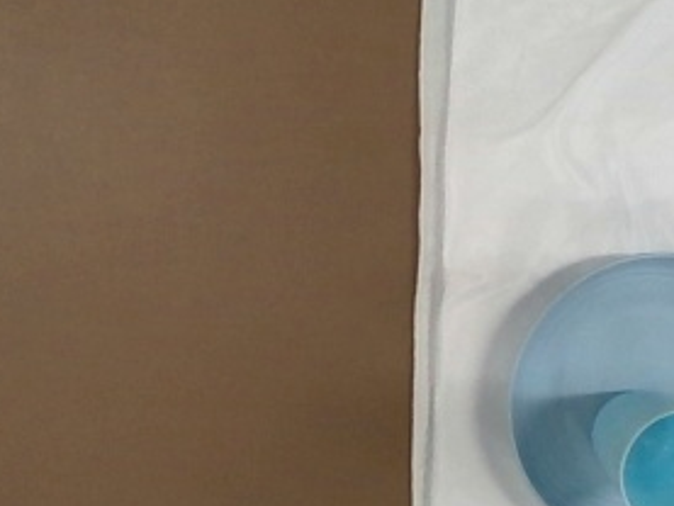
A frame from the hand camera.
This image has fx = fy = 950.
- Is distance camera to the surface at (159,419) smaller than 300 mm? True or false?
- False.
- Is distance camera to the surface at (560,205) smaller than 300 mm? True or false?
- False.
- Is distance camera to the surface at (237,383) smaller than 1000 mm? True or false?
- True.
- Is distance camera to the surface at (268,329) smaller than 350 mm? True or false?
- False.
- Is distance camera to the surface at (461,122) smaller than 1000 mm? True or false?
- True.
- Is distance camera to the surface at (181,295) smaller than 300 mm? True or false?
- False.
